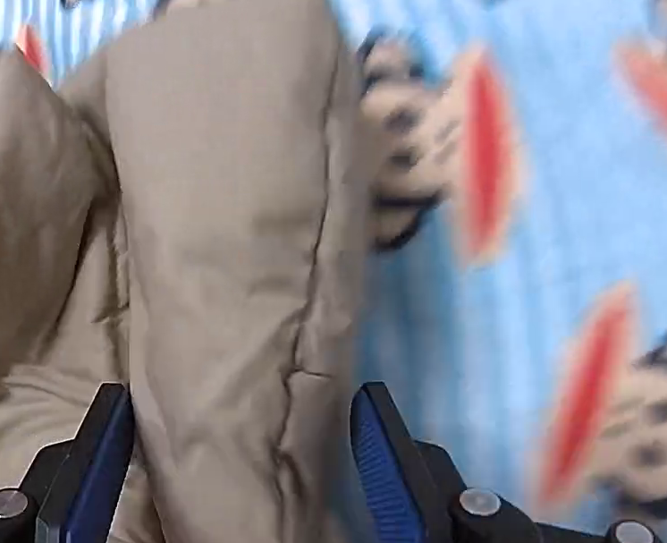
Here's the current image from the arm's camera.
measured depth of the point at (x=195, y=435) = 4.3 inches
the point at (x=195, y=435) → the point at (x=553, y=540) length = 2.9 inches
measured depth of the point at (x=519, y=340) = 6.1 inches
